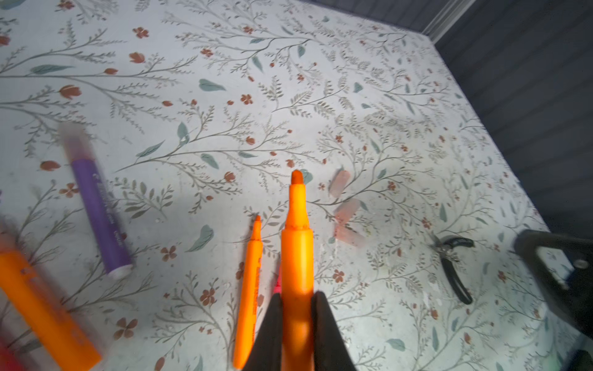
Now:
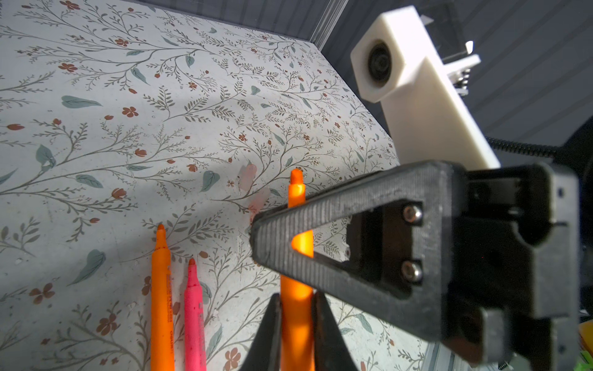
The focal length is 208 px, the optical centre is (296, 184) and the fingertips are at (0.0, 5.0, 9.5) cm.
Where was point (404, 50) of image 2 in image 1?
out of view
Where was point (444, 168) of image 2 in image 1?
out of view
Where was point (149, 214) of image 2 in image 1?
[250, 202]
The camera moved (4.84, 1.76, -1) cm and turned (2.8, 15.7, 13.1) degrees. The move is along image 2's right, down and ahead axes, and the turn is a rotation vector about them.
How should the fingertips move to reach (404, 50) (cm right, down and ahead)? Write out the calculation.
Match in image 1: out of view, so can't triangulate
Depth by eye ≈ 9.5 cm
Right of the camera ≈ 5.0 cm
Down from the camera ≈ -5.8 cm
Offset = (right, down, depth) − fingertips = (5.0, -5.8, 9.5) − (0.0, 5.0, 9.5) = (5.0, -10.8, 0.0) cm
Is that point where the fingertips would close? no
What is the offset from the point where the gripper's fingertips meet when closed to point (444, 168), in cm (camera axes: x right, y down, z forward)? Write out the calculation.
Match in image 1: out of view, so can't triangulate
Depth by eye ≈ 7.9 cm
Right of the camera = (x − centre x) × depth / focal length = (444 − 296) × 7.9 / 208 = 5.6 cm
Down from the camera = (y − centre y) × depth / focal length = (168 − 184) × 7.9 / 208 = -0.6 cm
Offset = (right, down, depth) − fingertips = (5.6, -0.6, 7.9) − (0.0, 5.0, 9.5) = (5.6, -5.6, -1.6) cm
Is that point where the fingertips would close? no
